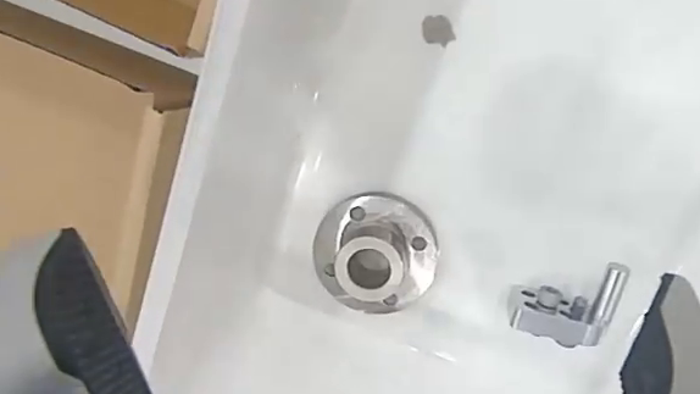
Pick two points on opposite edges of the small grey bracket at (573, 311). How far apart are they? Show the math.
Actual size ≈ 4.8 cm
Edge pixels: (511, 326), (618, 301)
Size in pixels = √((618 - 511)² + (326 - 301)²) = 110 px
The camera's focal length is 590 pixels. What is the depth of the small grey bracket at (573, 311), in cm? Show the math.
Depth = focal length × actual size / size in pixels = 590 × 4.8 / 110 = 25.7 cm
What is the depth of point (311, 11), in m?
0.227
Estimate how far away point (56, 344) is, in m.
0.093
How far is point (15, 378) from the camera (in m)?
0.088
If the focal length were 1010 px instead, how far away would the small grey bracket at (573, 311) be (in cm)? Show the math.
Depth = focal length × actual size / size in pixels = 1010 × 4.8 / 110 = 44.1 cm
